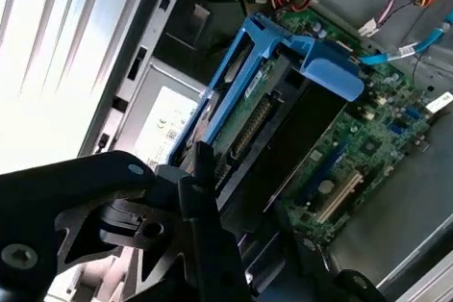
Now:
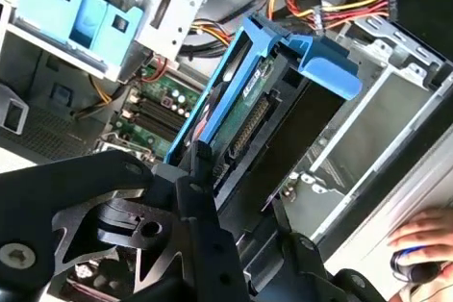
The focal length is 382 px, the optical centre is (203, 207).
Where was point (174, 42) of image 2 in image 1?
out of view
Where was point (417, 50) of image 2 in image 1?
out of view
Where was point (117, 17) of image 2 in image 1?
out of view
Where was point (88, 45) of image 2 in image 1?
out of view
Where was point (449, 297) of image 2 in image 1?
out of view
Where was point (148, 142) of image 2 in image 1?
hidden
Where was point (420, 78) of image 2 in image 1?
out of view
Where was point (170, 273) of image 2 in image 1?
on the gripper
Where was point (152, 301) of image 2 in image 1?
on the gripper
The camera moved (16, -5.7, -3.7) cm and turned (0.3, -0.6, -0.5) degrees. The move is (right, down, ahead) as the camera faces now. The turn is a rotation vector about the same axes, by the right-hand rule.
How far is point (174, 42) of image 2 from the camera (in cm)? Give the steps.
In image 1: out of view, so can't triangulate
Depth ~ 28.6 cm
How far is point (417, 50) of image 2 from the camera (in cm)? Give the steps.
In image 1: out of view, so can't triangulate
Depth ~ 27.9 cm
